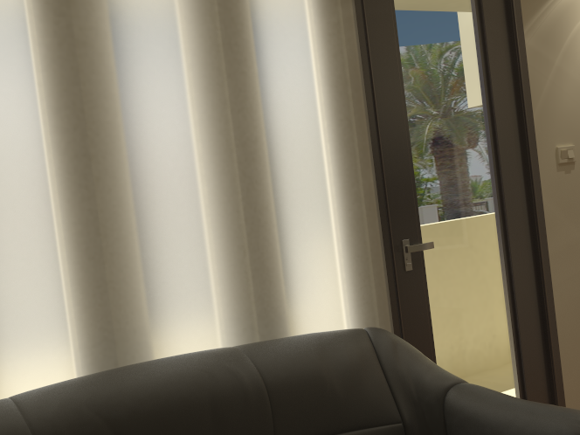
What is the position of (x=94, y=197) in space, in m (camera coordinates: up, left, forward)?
(0.06, 0.64, 2.49)

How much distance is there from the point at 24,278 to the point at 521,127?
2.42 metres

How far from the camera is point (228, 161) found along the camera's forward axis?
278 cm

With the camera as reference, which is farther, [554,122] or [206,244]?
[554,122]

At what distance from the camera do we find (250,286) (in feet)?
9.18

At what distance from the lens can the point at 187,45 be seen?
2710mm

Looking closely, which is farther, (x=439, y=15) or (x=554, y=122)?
(x=554, y=122)

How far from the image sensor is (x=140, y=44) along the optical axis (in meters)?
2.61

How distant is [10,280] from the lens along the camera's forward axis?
7.61 ft

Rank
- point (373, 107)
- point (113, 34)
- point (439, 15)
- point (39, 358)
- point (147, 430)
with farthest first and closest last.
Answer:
point (439, 15), point (373, 107), point (113, 34), point (39, 358), point (147, 430)

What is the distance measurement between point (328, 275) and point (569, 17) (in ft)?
6.36

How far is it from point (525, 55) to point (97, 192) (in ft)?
7.29

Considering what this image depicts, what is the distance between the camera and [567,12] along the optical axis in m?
3.91

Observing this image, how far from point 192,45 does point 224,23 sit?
0.54ft

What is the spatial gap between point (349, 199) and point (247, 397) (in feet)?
3.43

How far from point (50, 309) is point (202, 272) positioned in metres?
0.55

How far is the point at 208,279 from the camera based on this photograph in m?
2.70

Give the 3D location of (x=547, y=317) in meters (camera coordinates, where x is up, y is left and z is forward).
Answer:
(-0.47, -1.20, 3.71)

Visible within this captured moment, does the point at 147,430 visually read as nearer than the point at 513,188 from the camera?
Yes

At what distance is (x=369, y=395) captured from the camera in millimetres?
2552

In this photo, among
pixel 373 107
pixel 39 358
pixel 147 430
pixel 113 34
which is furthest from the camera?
pixel 373 107

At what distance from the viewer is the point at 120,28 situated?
2.58m

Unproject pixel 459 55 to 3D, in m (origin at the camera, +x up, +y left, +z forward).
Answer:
(0.73, -0.76, 3.57)
